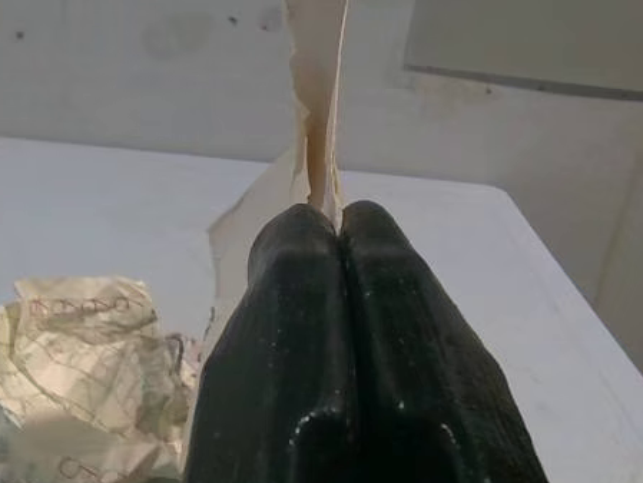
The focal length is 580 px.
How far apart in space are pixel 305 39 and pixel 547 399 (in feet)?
0.967

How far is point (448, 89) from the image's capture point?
0.667m

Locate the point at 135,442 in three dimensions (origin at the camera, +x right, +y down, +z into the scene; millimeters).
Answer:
(-77, 83, 242)

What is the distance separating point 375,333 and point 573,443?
0.953 ft

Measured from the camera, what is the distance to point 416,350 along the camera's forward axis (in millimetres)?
65

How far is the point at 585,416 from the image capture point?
1.099 ft

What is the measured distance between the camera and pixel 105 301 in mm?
291

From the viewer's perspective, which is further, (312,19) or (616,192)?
(616,192)

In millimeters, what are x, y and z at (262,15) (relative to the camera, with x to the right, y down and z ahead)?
(-66, -257, 638)

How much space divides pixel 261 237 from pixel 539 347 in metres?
0.350

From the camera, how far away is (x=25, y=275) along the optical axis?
38.6cm

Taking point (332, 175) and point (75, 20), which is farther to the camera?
point (75, 20)

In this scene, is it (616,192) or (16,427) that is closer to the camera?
(16,427)

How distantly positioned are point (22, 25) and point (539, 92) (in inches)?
24.16

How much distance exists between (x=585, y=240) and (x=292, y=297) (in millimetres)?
756

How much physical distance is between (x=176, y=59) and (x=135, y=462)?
53.1cm

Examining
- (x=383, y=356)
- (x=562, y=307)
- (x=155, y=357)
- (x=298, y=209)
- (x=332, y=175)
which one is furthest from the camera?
(x=562, y=307)

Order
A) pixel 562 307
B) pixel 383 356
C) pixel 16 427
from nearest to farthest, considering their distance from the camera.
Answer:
pixel 383 356 → pixel 16 427 → pixel 562 307

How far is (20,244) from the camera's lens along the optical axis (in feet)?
1.400

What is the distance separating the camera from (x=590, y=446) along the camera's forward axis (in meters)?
0.314

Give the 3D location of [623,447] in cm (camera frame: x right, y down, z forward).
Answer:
(15.3, 10.4, 31.6)

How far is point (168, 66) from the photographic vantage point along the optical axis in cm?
66.4

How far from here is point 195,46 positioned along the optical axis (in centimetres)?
65.4
